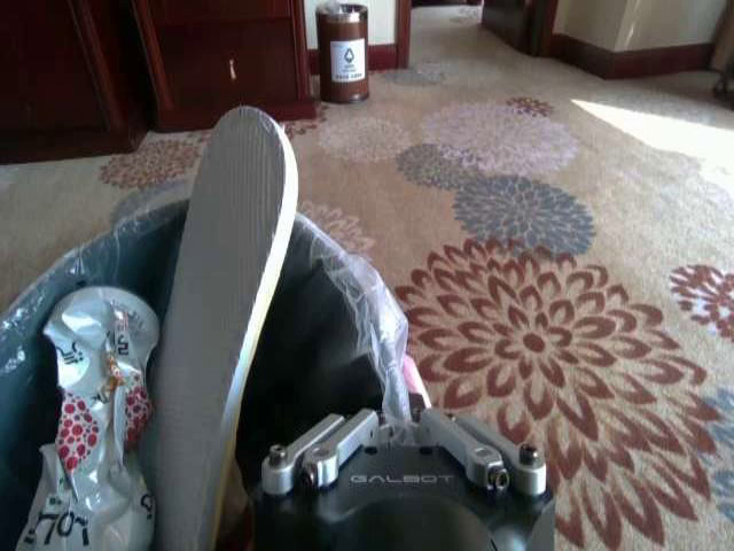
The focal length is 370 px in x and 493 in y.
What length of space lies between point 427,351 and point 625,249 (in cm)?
59.9

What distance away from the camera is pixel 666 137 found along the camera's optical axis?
1401 mm

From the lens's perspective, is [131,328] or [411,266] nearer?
[131,328]

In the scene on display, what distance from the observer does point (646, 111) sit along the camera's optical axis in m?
1.547

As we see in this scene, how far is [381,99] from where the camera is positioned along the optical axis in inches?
50.42

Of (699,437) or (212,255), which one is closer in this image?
(212,255)

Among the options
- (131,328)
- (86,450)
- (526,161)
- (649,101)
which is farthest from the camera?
(649,101)

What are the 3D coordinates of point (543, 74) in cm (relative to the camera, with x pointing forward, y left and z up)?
(168.9, -77.3, 71.5)

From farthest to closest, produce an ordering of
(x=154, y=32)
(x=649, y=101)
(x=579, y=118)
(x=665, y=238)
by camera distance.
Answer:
1. (x=649, y=101)
2. (x=579, y=118)
3. (x=154, y=32)
4. (x=665, y=238)

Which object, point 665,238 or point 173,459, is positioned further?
point 665,238

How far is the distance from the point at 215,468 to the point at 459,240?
72.0cm

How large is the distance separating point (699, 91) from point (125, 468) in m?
2.473

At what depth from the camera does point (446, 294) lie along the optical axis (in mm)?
725

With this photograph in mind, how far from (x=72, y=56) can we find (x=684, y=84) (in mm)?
2564

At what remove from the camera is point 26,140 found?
116.3 centimetres

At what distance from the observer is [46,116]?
116.2 centimetres

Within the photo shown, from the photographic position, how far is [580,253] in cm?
86.6

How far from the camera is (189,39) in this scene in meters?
1.266

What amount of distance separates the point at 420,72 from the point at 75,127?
120.8 centimetres

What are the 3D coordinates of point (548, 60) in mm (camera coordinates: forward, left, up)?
(1847, -874, 833)

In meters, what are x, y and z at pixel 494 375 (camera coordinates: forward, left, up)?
(0.620, -0.203, -0.113)

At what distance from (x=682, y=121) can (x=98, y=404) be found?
2.026 metres

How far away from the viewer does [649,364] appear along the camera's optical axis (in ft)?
2.236
